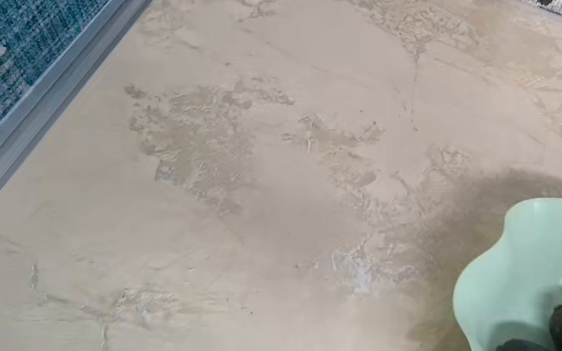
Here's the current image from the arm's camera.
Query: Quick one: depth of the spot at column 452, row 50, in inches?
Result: 17.2 in, roughly.
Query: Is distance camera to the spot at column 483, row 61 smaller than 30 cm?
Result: no
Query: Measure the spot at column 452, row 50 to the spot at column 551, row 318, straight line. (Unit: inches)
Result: That's roughly 10.5 in.
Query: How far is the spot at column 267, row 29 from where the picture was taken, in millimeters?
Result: 442 mm.
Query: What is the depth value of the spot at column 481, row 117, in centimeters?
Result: The spot at column 481, row 117 sits about 39.7 cm away.
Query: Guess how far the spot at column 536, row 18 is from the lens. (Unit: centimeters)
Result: I'd say 46.6 cm.
